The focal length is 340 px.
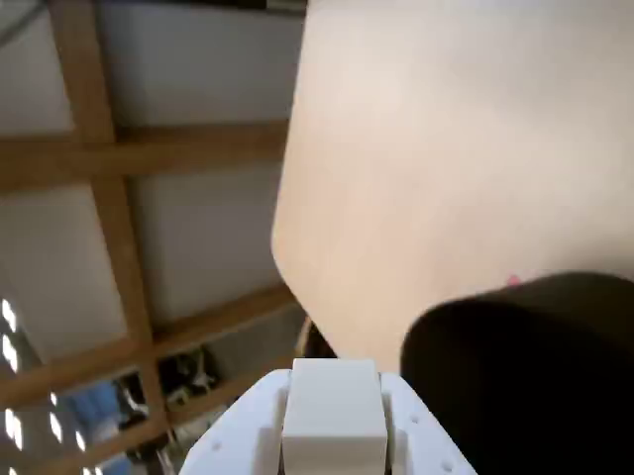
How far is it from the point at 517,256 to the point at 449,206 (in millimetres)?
55

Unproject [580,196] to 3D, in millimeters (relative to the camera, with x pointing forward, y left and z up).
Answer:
(185, -157, 34)

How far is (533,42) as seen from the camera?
7.35 inches

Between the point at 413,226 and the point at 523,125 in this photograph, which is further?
the point at 413,226

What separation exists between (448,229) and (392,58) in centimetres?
13.4

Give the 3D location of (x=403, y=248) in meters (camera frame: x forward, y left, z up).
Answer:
(0.288, -0.096, 0.009)

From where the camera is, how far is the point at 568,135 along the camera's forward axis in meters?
0.18

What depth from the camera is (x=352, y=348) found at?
0.38 metres

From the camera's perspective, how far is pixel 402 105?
26.0 centimetres

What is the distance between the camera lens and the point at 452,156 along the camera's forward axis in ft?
0.78

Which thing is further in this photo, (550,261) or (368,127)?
(368,127)

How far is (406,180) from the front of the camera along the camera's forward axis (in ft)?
0.89

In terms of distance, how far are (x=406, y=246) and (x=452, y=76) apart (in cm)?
12.5

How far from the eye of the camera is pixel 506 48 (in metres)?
0.20

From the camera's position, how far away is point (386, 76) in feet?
0.87

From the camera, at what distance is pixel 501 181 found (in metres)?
0.22

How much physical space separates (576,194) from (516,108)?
0.06 meters

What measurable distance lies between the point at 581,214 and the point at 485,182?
0.179 feet

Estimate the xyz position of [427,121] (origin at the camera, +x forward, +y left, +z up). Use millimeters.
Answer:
(247, -99, 99)

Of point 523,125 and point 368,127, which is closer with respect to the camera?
point 523,125

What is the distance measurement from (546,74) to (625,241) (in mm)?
98
